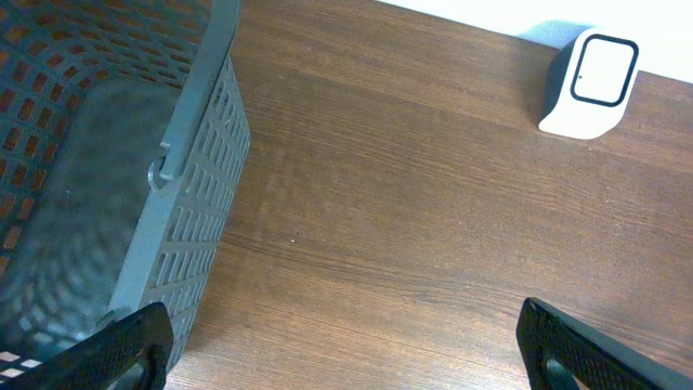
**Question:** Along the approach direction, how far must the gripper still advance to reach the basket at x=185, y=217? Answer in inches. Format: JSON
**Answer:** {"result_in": 7.1}

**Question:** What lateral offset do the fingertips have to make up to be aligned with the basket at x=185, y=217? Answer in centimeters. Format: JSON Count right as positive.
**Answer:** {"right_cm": -13.3}

